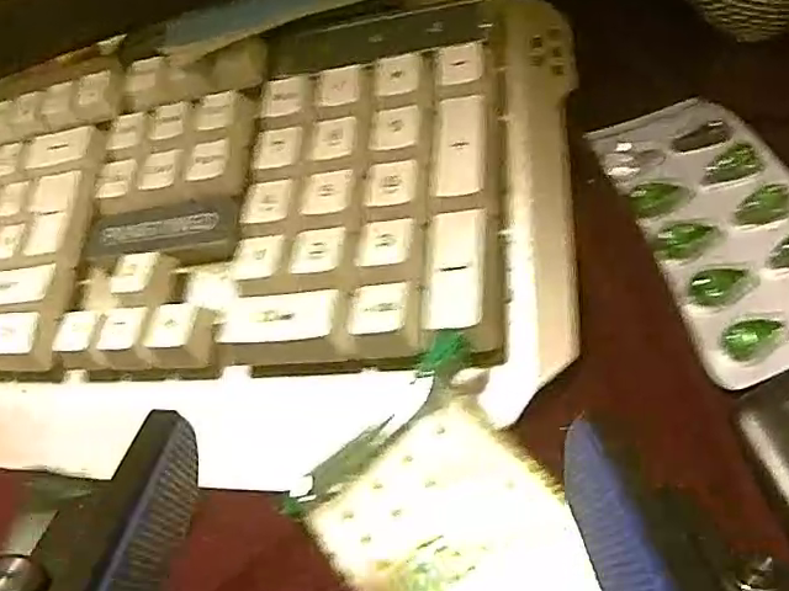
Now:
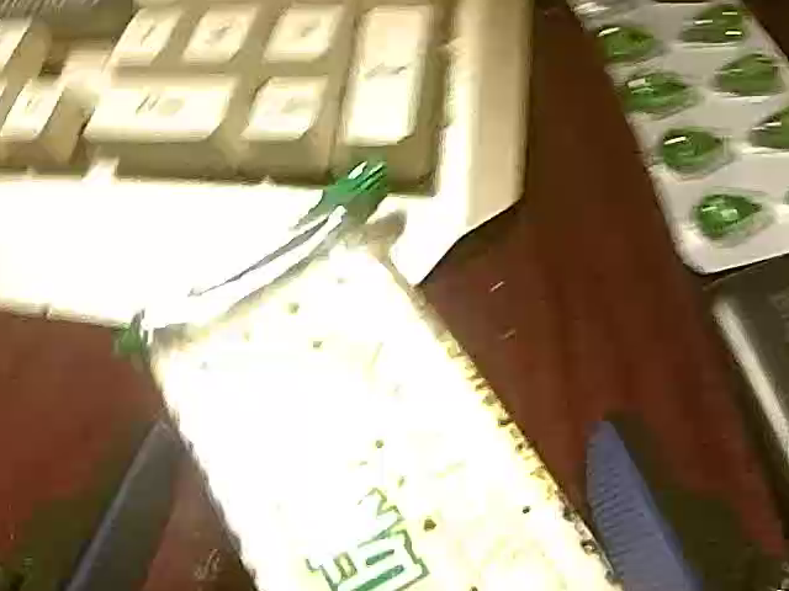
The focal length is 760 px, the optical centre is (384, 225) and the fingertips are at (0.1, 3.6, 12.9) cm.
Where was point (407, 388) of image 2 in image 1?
[502, 506]
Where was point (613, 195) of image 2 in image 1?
[654, 337]
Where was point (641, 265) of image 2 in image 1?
[682, 393]
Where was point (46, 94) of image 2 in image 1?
[179, 313]
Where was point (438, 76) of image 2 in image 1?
[498, 260]
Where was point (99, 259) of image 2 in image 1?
[244, 440]
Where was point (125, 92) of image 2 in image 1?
[248, 309]
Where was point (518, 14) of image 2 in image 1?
[560, 191]
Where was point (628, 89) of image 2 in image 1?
[659, 240]
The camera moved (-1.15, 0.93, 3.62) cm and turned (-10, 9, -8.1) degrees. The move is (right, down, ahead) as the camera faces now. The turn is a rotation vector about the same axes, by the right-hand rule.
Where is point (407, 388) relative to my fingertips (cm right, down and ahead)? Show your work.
Same point in image 1: (502, 506)
Lens distortion: too large to triangulate
Depth by eye ≈ 11.5 cm
Right of the camera = (x - centre x) · depth / focal length = (407 - 384) · 11.5 / 760 = 0.3 cm
Down from the camera = (y - centre y) · depth / focal length = (388 - 225) · 11.5 / 760 = 2.5 cm
Offset = (right, down, depth) - fingertips = (0.3, 2.5, 11.5) - (0.1, 3.6, 12.9) = (0.2, -1.1, -1.4) cm
Between the fingers? maybe
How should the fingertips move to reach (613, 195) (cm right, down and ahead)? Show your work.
Same point in image 1: (654, 337)
Lens distortion: too large to triangulate
Depth by eye ≈ 14.8 cm
Right of the camera = (x - centre x) · depth / focal length = (613 - 384) · 14.8 / 760 = 4.5 cm
Down from the camera = (y - centre y) · depth / focal length = (195 - 225) · 14.8 / 760 = -0.6 cm
Offset = (right, down, depth) - fingertips = (4.5, -0.6, 14.8) - (0.1, 3.6, 12.9) = (4.4, -4.2, 1.9) cm
Between the fingers? no
